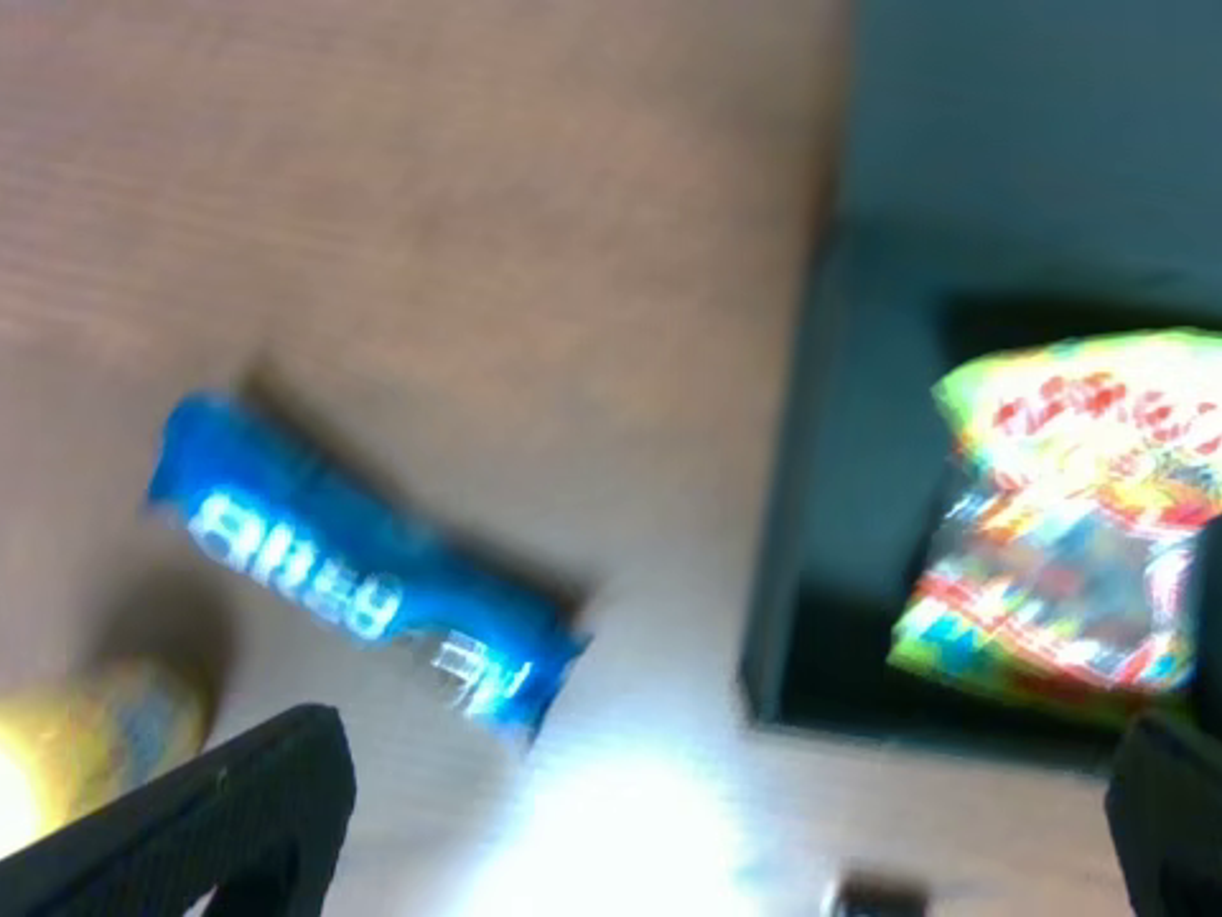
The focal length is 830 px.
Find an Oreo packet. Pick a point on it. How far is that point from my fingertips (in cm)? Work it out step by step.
Where the fingertips would meet: at (716, 752), depth ≈ 9.5 cm
Oreo packet: at (273, 510), depth ≈ 30.5 cm
Forward = object depth - fingertip depth = 30.5 - 9.5 = 21.0 cm
Right of the fingertips ≈ -16.6 cm
Down from the fingertips ≈ -1.5 cm
Total distance = √(forward² + right² + down²) = √(21.0² + (-16.6)² + (-1.5)²) = 26.8 cm
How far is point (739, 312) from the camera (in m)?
0.36
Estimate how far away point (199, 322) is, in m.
0.35
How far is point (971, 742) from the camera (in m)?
0.29
